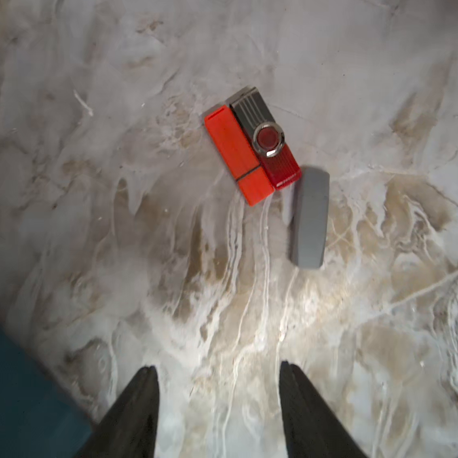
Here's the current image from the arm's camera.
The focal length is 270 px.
(1) Relative to the gripper, how far over to the left or right is the grey metal cover at column 265, row 137?
Solution: About 0.025 meters right, I think.
(2) image from the wrist: is it up or down to get on the grey metal cover at column 265, row 137
Solution: The gripper should go up.
(3) How much does the wrist need to advance for the fingertips to be even with the grey metal cover at column 265, row 137?
Solution: 0.096 meters along the approach axis.
